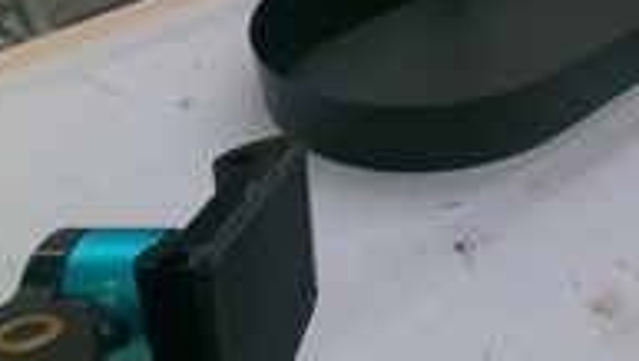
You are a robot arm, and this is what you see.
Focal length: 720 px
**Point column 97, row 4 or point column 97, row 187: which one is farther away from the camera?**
point column 97, row 4

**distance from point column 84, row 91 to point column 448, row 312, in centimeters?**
22.2

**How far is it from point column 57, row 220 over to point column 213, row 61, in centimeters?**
11.4

